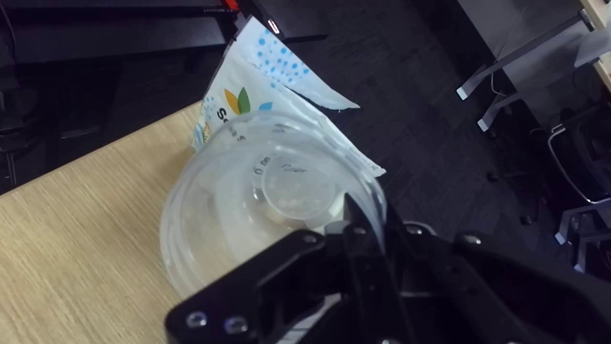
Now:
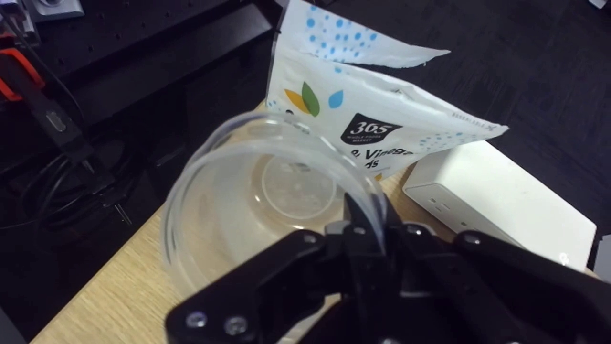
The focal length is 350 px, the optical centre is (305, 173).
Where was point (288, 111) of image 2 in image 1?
[222, 109]
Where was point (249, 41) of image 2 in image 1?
[203, 46]
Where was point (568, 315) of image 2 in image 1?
on the gripper
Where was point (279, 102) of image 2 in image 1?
[217, 100]
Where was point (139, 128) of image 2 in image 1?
[66, 85]
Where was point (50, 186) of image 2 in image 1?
out of view
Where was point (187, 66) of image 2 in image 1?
[137, 46]
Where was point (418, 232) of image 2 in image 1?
on the gripper
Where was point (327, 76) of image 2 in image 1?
[263, 87]
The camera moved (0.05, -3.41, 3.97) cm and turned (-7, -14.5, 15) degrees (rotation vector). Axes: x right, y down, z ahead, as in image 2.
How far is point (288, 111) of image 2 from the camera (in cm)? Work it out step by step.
Same point in image 1: (222, 109)
Lens distortion: small
Corrected for the turn = (222, 109) rotated by (7, 14.5, -15) degrees = (291, 79)
Shift in y = 79 - 111 = -32 px
Pixels from centre = 79 - 173 = -94 px
Depth = (focal length * move down - pixels from centre * move ahead) / shift = (350 * (-3.41) - (-94) * 3.97) / (-32) = (-1193.5 - (-373.18)) / (-32) = -820.32 / (-32) = 25.6 cm
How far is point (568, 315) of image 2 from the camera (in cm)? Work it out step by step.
Same point in image 1: it moves with the camera, so can't triangulate
Depth: about 9.6 cm
